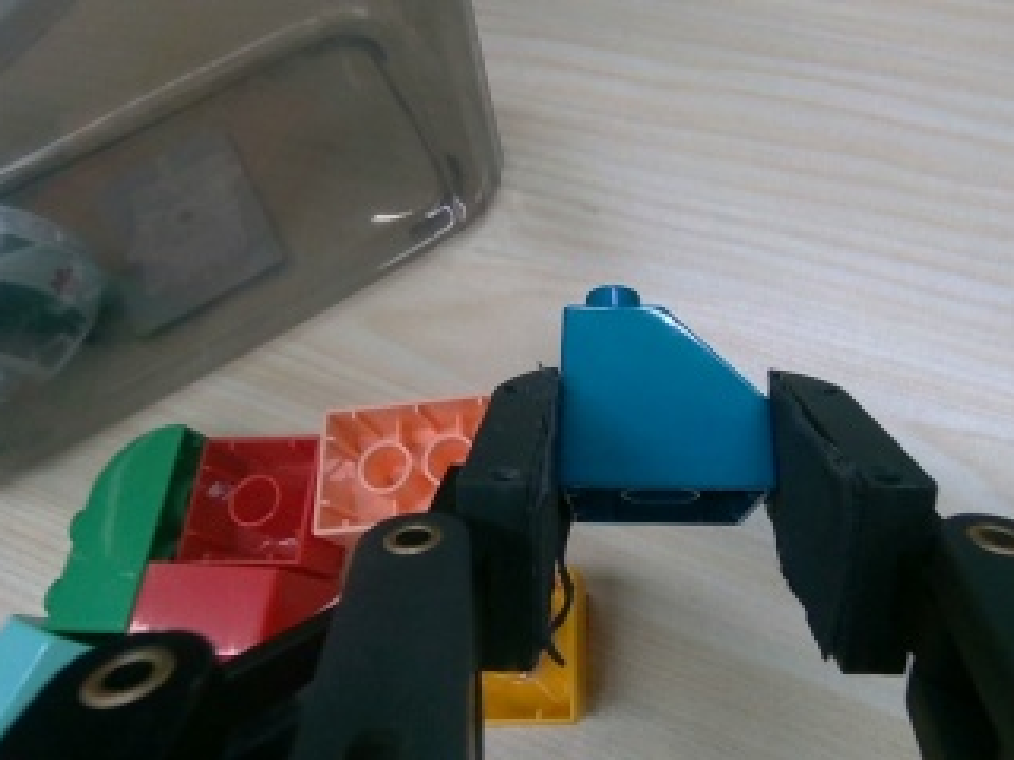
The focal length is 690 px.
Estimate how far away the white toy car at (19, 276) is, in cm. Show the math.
Actual size ≈ 5.0 cm
Endpoints: (19, 210), (19, 391)
Size in the image = 391 - 210 = 181 px
Distance from the camera = focal length × actual size / size in the image = 690 × 5.0 / 181 = 19.1 cm
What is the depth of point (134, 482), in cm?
16.1
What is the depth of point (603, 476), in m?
0.098
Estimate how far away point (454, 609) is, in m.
0.061
